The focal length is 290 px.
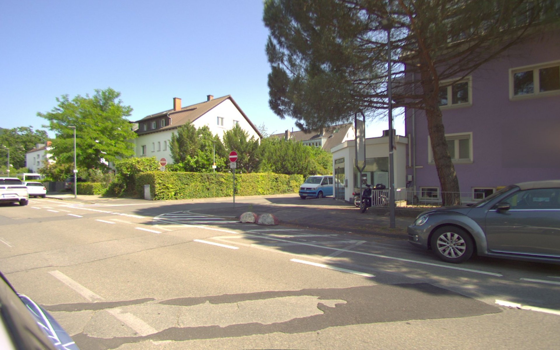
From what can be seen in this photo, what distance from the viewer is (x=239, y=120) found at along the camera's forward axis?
111 ft

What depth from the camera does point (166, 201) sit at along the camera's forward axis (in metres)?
20.8

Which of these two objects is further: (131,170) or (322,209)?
(131,170)

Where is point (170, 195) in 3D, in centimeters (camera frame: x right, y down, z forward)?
(-759, 150, 2100)

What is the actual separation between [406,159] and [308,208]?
235 inches

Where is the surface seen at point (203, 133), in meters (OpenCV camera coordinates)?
(-6.30, -3.46, 25.50)

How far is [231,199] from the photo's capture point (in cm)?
2509

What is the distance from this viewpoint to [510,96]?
1322 centimetres

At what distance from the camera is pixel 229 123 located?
32800 mm

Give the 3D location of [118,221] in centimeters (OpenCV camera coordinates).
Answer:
(-609, 178, 1125)

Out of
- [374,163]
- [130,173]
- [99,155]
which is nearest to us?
[374,163]

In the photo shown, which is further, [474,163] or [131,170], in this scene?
[131,170]

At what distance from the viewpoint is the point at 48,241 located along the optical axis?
7396 mm

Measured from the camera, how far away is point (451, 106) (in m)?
14.8

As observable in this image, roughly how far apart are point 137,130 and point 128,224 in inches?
1153

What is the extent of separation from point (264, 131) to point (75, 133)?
32.7 m

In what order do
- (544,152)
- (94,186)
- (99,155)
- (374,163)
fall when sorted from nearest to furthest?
(544,152)
(374,163)
(94,186)
(99,155)

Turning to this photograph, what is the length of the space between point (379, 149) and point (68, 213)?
53.0ft

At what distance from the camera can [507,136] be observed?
13.3 metres

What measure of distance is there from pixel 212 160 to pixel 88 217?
12.1 meters

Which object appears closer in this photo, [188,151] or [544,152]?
[544,152]

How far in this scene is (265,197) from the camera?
2819 centimetres

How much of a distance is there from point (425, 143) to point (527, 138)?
542cm
